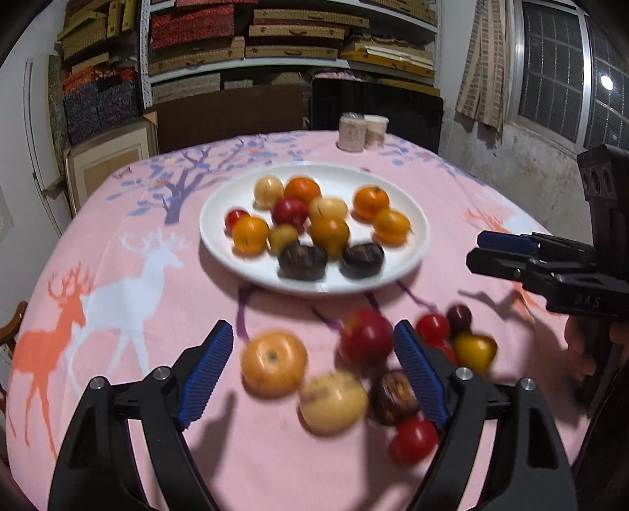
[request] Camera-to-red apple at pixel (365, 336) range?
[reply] 14.7 cm
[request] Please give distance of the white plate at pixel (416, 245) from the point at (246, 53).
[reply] 136.8 cm
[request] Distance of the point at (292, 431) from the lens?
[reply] 12.5 cm
